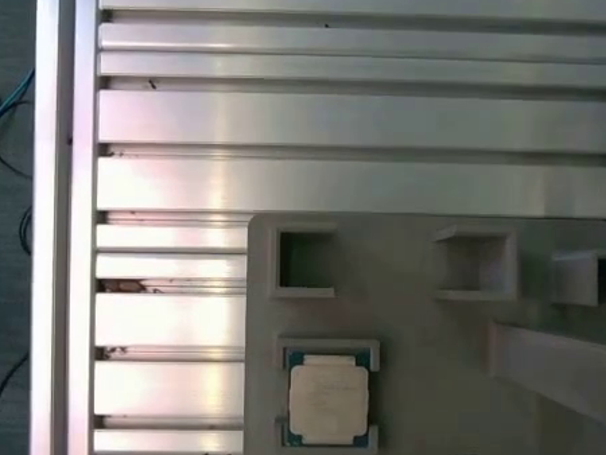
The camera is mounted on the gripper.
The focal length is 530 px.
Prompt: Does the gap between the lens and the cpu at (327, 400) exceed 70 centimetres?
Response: no

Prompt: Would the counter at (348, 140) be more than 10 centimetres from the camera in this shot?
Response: yes

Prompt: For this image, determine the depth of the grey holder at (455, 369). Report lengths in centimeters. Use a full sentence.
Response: The grey holder at (455, 369) has a depth from the camera of 30.3 centimetres.

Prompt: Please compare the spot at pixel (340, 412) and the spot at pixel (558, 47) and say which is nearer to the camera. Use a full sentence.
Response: Between the spot at pixel (558, 47) and the spot at pixel (340, 412), the nearer to the camera turns out to be the spot at pixel (340, 412).

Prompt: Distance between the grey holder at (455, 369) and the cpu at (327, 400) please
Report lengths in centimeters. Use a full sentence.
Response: Taking depth into account, the grey holder at (455, 369) and the cpu at (327, 400) are 7.8 centimetres apart.

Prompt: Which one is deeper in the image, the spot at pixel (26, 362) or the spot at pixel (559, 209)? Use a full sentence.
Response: Of the spot at pixel (559, 209) and the spot at pixel (26, 362), the one sitting further away is the spot at pixel (26, 362).

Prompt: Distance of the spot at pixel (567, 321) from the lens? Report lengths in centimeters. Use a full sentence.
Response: The spot at pixel (567, 321) has a depth from the camera of 30.8 centimetres.

